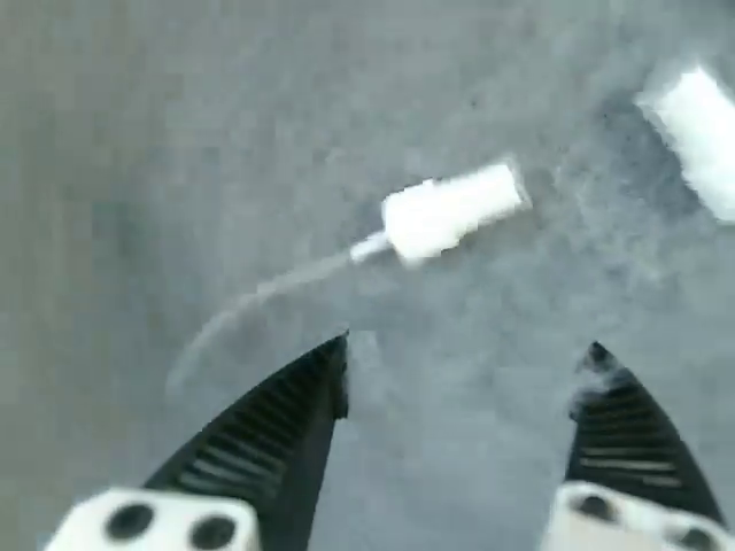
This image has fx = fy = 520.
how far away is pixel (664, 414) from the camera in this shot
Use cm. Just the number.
10
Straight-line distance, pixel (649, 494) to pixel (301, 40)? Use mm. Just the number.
151
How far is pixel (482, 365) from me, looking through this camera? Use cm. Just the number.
18
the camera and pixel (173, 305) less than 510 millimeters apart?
yep
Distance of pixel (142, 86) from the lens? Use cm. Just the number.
18
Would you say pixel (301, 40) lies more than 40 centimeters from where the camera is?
nope
